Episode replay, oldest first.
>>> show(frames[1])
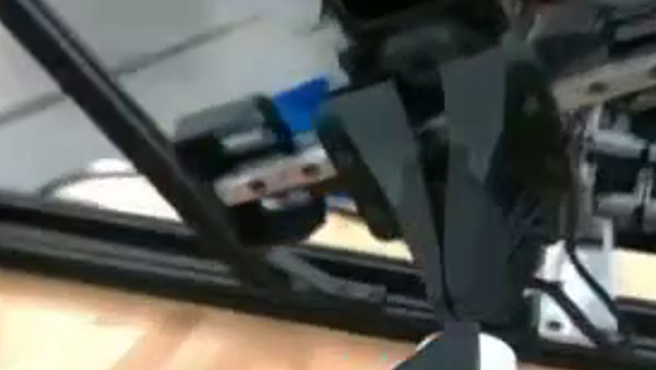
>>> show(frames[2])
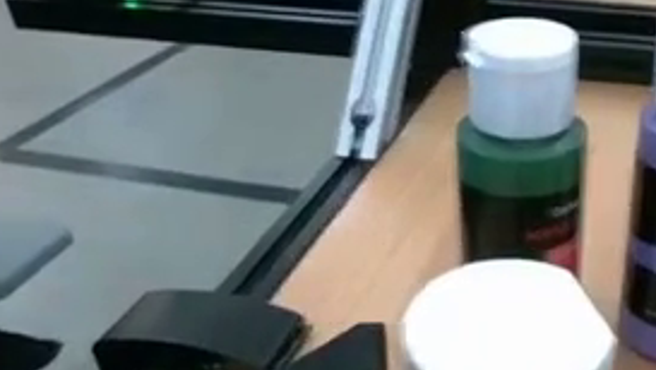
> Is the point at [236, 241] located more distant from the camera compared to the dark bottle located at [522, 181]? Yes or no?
yes
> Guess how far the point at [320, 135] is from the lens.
Looks like 218.1 cm.
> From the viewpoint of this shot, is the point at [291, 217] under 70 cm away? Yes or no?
yes
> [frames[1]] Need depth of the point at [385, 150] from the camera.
Looks like 23.4 cm.
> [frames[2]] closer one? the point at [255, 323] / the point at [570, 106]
The point at [570, 106], it seems.
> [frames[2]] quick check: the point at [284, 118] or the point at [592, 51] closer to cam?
The point at [592, 51] is in front.
